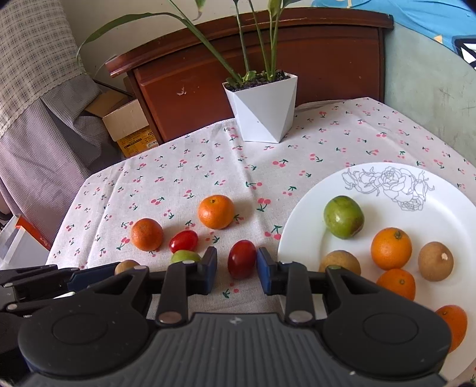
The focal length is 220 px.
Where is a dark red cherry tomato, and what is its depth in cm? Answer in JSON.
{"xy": [242, 263], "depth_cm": 15.2}
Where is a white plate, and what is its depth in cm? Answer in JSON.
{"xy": [297, 226], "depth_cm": 16.7}
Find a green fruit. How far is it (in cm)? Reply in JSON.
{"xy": [344, 217], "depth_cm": 14.4}
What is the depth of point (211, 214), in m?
0.192
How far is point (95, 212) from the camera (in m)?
0.272
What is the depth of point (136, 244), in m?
0.192
